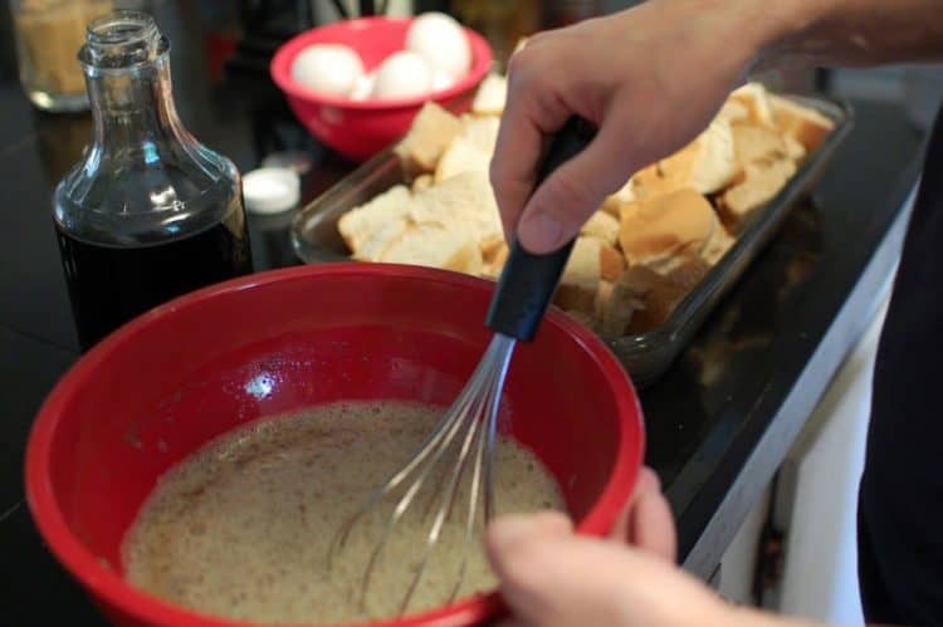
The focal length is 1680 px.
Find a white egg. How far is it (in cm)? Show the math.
Pixel: (328, 69)
Endpoints: (292, 67), (363, 70)
Apparent span = √((363 - 292)² + (70 - 67)²) = 71 px
Real span ≈ 4.9 cm
Distance = focal length · real span / apparent span = 1680 · 4.9 / 71 = 115.9 cm
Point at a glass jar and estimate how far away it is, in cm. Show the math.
Pixel: (142, 190)
Endpoints: (132, 11), (147, 308)
Apparent span = √((147 - 132)² + (308 - 11)²) = 297 px
Real span ≈ 15.7 cm
Distance = focal length · real span / apparent span = 1680 · 15.7 / 297 = 88.8 cm
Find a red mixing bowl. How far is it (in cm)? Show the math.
Pixel: (369, 116)
Endpoints: (286, 96), (487, 73)
Apparent span = √((487 - 286)² + (96 - 73)²) = 202 px
Real span ≈ 13.9 cm
Distance = focal length · real span / apparent span = 1680 · 13.9 / 202 = 115.6 cm
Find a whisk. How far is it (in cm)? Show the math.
Pixel: (475, 400)
Endpoints: (362, 607), (589, 125)
Apparent span = √((589 - 362)² + (607 - 125)²) = 533 px
Real span ≈ 26.1 cm
Distance = focal length · real span / apparent span = 1680 · 26.1 / 533 = 82.3 cm
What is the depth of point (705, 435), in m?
0.936
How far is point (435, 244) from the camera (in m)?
1.020
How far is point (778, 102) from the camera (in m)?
1.179
